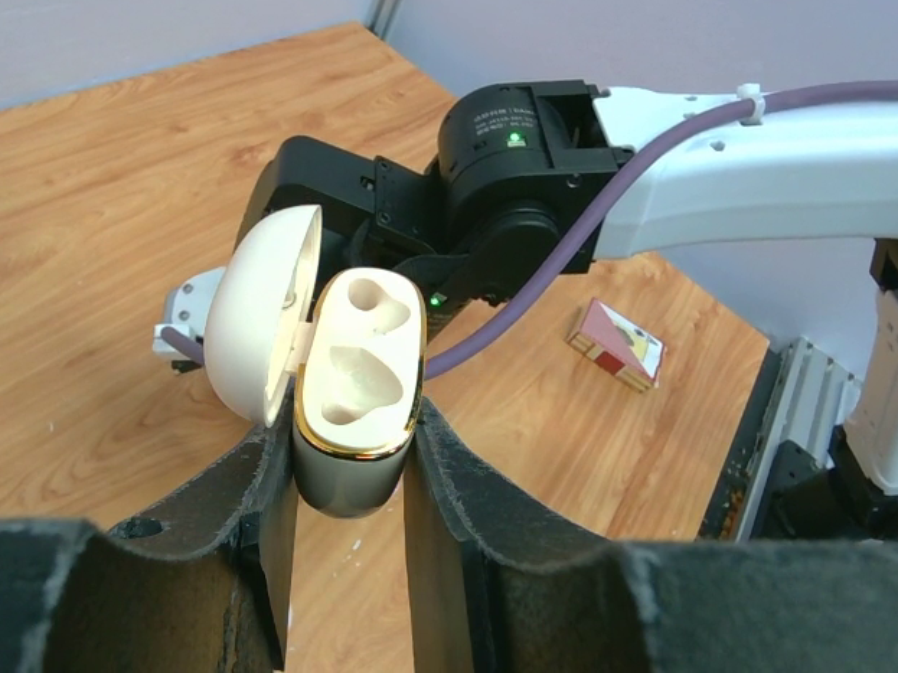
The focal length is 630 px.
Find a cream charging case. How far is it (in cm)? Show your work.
Location: (350, 348)
Edge pixels: (222, 279), (411, 435)
Size in pixels = √((411 - 222)² + (435 - 279)²) = 245 px
True size ≈ 4.2 cm
Depth = focal length × true size / size in pixels = 630 × 4.2 / 245 = 10.8 cm
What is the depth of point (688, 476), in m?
0.58
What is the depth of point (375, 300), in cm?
13.5
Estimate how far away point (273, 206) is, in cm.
26.6
